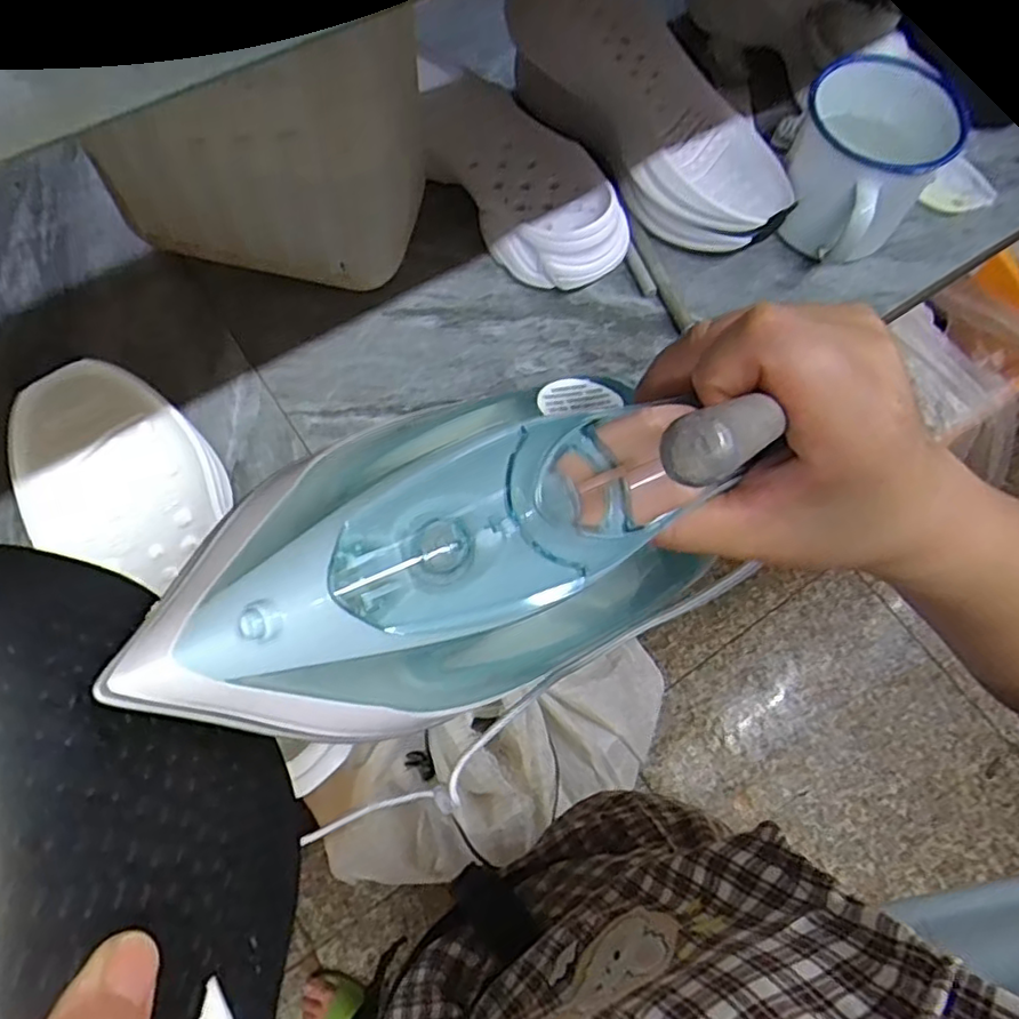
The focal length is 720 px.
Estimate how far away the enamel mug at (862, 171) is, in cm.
50.7
